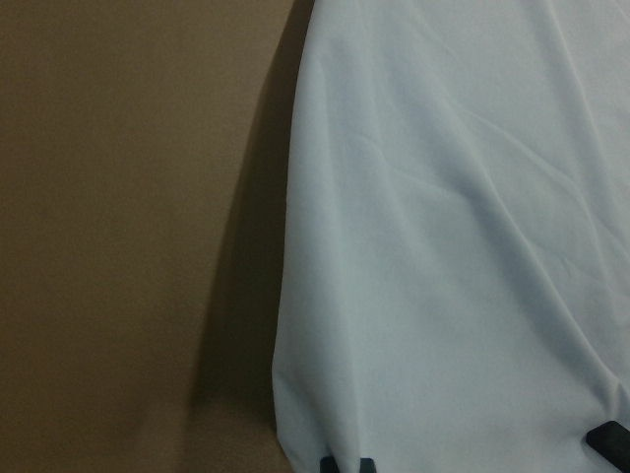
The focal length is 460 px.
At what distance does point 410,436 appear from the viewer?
212 millimetres

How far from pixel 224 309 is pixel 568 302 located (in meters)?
0.222

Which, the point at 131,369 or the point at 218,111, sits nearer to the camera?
the point at 131,369

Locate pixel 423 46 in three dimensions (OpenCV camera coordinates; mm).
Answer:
(57, -102, 242)

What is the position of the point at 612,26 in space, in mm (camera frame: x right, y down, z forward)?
(230, -165, 351)

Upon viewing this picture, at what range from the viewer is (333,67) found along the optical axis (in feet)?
0.687

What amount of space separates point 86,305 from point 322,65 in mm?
139

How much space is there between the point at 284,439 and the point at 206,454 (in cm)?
2.9

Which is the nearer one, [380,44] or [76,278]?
[76,278]

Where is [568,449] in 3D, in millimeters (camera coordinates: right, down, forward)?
(151, 126, 272)

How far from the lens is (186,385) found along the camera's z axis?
16.5cm

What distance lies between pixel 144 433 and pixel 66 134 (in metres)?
0.104

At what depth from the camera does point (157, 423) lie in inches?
6.26

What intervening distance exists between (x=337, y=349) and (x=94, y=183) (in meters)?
0.101

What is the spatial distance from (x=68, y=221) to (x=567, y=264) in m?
0.277

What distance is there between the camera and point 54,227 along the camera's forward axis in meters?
0.149

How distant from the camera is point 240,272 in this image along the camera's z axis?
0.589 ft

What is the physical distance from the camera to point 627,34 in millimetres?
361

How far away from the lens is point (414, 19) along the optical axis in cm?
24.1

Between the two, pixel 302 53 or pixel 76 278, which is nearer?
pixel 76 278

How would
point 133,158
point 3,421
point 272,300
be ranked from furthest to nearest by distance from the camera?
point 272,300, point 133,158, point 3,421

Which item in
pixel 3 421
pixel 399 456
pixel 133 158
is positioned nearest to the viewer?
pixel 3 421

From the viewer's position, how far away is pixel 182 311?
0.167 meters
